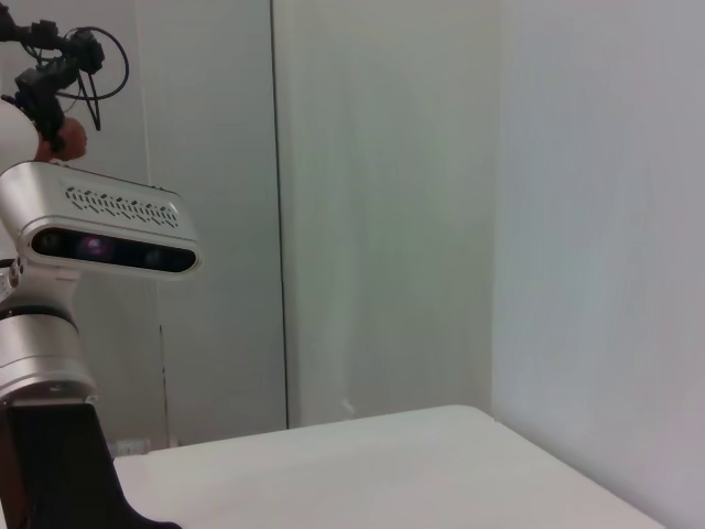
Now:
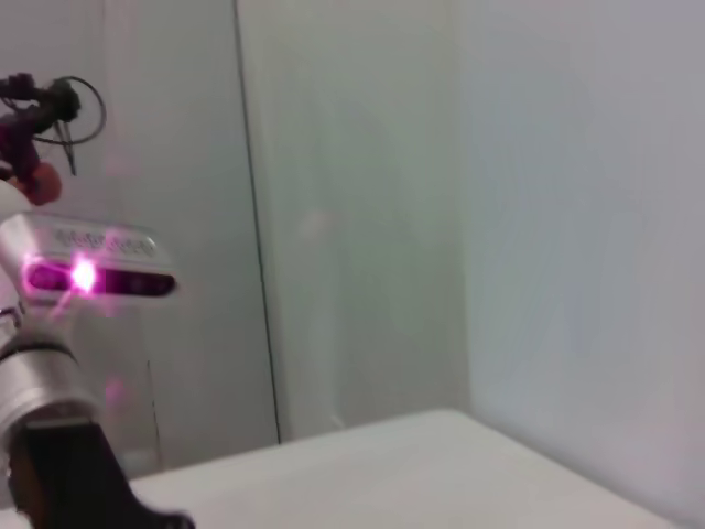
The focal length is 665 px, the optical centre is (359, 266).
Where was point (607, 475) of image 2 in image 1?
[636, 495]
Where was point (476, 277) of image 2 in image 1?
[507, 269]
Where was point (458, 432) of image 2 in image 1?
[475, 433]
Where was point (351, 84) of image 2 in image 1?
[387, 57]
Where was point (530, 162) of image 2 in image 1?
[578, 148]
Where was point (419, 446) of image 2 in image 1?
[432, 445]
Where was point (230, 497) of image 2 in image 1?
[228, 485]
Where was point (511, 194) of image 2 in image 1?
[554, 182]
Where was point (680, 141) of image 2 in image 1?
out of view
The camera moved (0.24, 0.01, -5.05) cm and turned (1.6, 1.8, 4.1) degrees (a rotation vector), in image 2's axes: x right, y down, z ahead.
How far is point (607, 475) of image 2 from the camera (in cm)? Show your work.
Match in image 1: (636, 495)
Lens distortion: small
Without the rotation = (636, 495) rotated by (-1.6, -1.8, -4.1) degrees = (631, 493)
Disparity in x = 631 − 607 = 24 px
Pixels from centre = 631 − 359 = 272 px
Depth = (focal length × move right − pixels from centre × move ahead) ÷ disparity = (665 × 0.24 − 272 × (-5.05)) ÷ 24 = (159.6 − (-1373.6)) ÷ 24 = 1533.2 ÷ 24 = 63.9 cm
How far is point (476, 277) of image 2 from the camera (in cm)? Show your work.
Match in image 1: (507, 269)
Lens distortion: small
Without the rotation = (507, 269) rotated by (-1.6, -1.8, -4.1) degrees = (486, 278)
Disparity in x = 486 − 476 = 10 px
Pixels from centre = 486 − 359 = 127 px
Depth = (focal length × move right − pixels from centre × move ahead) ÷ disparity = (665 × 0.24 − 127 × (-5.05)) ÷ 10 = (159.6 − (-641.35)) ÷ 10 = 800.95 ÷ 10 = 80.1 cm
